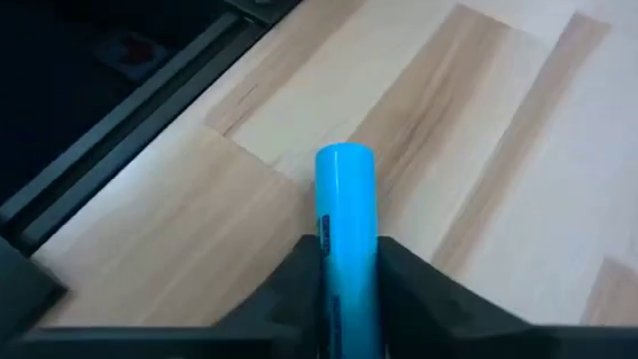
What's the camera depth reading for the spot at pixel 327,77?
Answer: Its depth is about 128 millimetres.
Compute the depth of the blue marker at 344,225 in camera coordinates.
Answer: Close to 95 millimetres.
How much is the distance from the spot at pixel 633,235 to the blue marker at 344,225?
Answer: Close to 86 millimetres.
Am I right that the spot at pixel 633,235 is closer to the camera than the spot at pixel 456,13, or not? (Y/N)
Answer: Y
